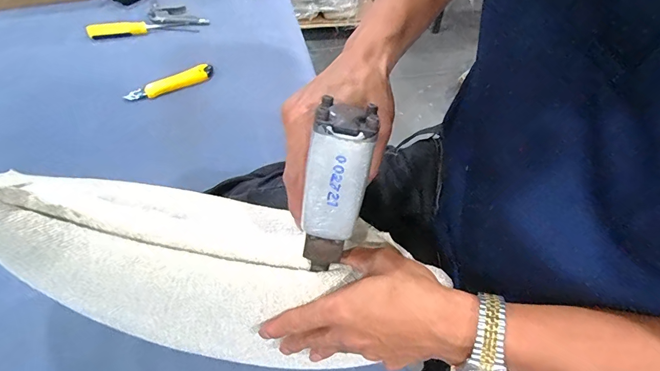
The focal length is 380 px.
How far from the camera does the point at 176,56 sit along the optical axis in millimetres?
856

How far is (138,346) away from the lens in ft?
1.45

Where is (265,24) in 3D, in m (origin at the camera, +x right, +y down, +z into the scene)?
(-0.160, -0.403, 0.978)

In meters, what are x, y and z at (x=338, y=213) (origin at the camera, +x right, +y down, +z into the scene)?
(0.006, 0.020, 0.260)

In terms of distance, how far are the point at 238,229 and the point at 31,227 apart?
15.9cm

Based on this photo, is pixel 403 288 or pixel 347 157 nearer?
pixel 347 157

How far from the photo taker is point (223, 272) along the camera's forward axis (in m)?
0.30

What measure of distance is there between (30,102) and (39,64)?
104 millimetres

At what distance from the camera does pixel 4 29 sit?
34.53 inches

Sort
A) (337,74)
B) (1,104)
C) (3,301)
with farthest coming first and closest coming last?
1. (1,104)
2. (3,301)
3. (337,74)

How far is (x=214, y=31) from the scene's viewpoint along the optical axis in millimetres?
925

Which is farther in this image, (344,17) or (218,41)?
(344,17)

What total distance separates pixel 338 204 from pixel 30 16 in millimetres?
1052

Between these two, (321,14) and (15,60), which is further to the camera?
(321,14)

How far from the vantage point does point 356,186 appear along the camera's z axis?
0.824 feet

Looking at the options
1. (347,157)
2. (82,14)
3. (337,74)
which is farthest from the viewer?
(82,14)

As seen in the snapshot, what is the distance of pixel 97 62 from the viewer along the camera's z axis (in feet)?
2.72

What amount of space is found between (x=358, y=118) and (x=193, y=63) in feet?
2.38

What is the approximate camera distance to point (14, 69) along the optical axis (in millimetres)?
812

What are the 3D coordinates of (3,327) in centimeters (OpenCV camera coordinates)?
(-38.3, 16.8, 47.0)

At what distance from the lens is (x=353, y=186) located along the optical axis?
0.25 m

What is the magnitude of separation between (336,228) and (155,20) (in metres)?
0.87

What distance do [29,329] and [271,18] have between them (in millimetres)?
821
